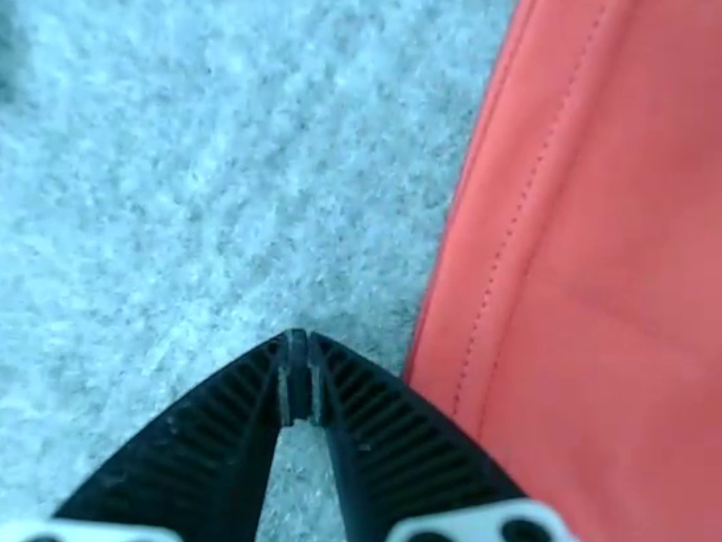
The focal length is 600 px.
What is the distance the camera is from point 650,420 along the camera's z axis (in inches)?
4.97

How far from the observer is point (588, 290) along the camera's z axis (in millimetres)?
119

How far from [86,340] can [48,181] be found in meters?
0.033

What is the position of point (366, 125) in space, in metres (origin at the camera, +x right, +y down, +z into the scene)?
(0.001, -0.027, 0.113)

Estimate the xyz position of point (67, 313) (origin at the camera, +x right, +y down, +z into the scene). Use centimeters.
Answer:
(-5.9, 0.8, 11.8)

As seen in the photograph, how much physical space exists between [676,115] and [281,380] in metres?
0.087

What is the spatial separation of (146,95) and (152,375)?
2.19 inches

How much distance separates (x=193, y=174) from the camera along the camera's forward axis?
11.3cm

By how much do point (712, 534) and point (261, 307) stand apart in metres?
0.106

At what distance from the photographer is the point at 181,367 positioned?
122 millimetres

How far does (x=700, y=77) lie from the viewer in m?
0.111

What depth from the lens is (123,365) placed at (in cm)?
12.1

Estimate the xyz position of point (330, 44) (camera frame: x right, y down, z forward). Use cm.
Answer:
(-0.6, -4.2, 10.9)

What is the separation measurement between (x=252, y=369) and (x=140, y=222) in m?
0.036

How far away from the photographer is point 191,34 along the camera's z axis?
0.107 meters

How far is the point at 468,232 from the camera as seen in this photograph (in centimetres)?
11.4

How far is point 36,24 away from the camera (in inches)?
4.11
